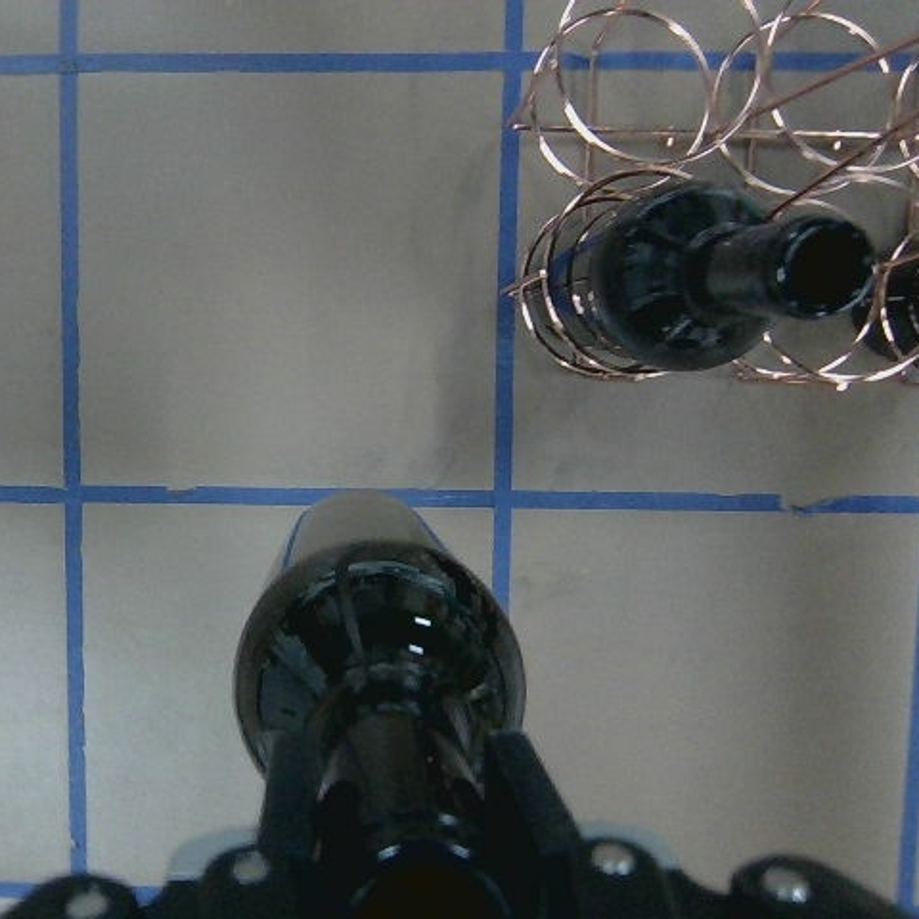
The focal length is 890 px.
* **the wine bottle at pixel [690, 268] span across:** 63 mm
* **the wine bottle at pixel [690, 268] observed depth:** 297 mm
